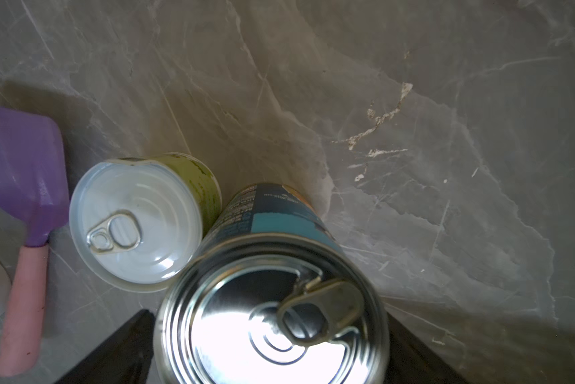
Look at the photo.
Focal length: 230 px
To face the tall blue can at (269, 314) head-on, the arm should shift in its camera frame up.
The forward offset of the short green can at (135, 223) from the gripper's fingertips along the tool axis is 46 mm.
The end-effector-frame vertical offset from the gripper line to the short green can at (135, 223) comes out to 16 mm up.
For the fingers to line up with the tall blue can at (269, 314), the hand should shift 4 mm to the right.
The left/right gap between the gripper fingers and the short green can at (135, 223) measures 71 mm to the left.
